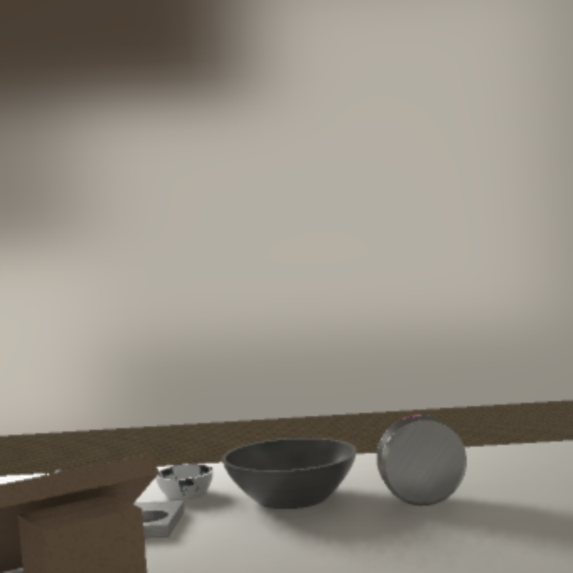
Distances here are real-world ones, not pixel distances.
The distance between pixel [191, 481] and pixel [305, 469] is 5.7 in.
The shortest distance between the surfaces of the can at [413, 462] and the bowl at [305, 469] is 0.9 in.
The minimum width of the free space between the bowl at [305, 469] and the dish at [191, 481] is 1.0 in.
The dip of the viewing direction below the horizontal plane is 5 degrees.
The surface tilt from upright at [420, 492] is 1 degree.
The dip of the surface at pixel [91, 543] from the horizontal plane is 90 degrees.
